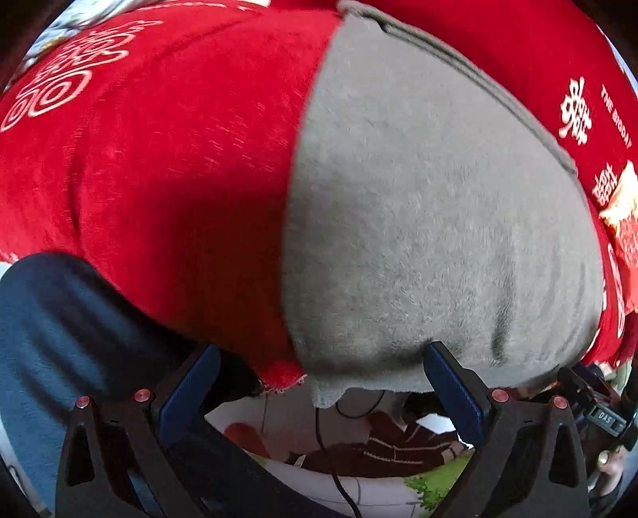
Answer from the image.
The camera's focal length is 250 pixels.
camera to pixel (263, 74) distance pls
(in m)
0.088 metres.
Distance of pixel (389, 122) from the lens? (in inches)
3.6 inches.
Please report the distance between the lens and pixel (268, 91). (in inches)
3.4 inches.
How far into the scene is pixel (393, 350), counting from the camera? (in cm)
10.4 centimetres.
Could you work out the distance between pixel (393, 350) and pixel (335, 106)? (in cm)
11.0 centimetres.
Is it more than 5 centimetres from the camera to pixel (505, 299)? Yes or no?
Yes.
